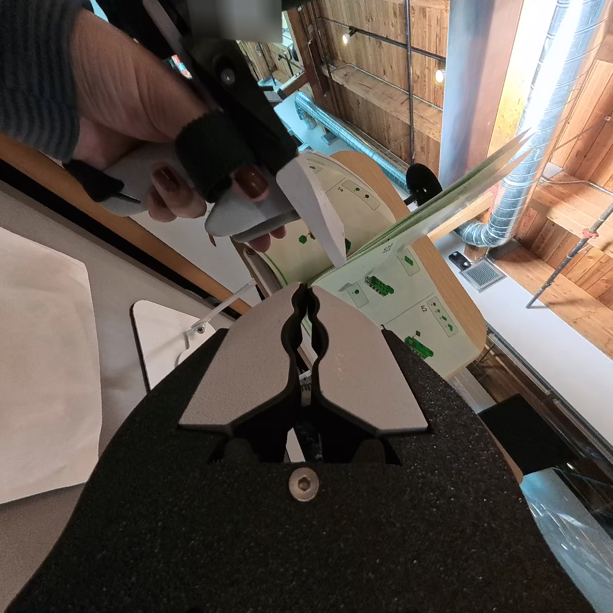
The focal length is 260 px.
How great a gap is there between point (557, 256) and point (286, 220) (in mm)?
4310

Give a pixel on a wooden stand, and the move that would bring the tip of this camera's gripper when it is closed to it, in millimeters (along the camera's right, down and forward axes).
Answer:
(441, 282), offset (180, -23, 201)

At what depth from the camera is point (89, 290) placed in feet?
0.85

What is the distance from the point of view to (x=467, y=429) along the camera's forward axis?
63mm

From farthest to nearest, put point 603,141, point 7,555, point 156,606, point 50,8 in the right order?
1. point 603,141
2. point 7,555
3. point 50,8
4. point 156,606

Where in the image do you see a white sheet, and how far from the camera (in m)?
(43, 365), 0.186 m

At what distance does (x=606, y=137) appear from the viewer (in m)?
2.08

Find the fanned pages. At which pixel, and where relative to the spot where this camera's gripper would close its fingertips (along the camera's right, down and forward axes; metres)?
[431,212], offset (0.074, -0.046, 0.009)

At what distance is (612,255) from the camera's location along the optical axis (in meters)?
2.16

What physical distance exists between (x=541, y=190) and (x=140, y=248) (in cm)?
348.4

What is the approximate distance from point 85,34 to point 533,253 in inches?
180.84

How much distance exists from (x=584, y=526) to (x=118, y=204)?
4.25m

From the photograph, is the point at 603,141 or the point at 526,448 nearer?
the point at 526,448

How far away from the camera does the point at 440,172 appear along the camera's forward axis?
94.17 inches

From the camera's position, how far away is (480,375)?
11.608 ft

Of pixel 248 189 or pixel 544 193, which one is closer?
pixel 248 189

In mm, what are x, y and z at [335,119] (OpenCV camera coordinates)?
(552, -3539, 4861)

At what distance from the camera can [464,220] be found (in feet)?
9.14

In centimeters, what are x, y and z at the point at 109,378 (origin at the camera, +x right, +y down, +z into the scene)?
(-18.7, 6.9, 24.4)

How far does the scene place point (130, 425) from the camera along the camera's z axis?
0.06m
